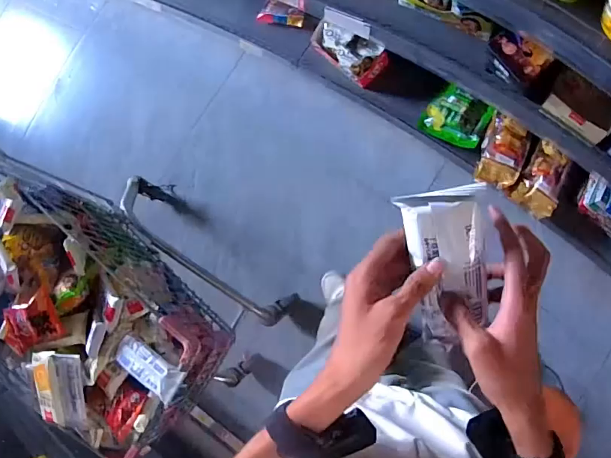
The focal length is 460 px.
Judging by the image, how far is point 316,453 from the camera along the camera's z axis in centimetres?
37.7

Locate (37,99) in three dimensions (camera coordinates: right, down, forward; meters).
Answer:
(-1.372, -0.693, 2.024)

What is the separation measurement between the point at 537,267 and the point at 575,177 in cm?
93.2

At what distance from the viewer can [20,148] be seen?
1998 mm

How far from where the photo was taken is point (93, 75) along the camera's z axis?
6.325 ft

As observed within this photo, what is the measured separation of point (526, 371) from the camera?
0.30 meters

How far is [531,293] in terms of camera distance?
0.33m

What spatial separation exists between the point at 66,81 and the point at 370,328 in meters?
2.21

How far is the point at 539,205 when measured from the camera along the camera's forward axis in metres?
1.03

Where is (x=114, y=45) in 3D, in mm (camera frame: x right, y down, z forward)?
(-841, -839, 1826)

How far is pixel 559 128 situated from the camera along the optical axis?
774 millimetres

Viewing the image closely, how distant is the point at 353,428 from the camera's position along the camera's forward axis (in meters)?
0.38

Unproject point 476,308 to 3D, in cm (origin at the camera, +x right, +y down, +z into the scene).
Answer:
(14.2, 6.4, 35.6)

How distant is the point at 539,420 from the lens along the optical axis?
29.7 centimetres

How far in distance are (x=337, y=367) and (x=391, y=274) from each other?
8.3 cm

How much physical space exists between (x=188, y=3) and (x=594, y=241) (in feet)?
5.05
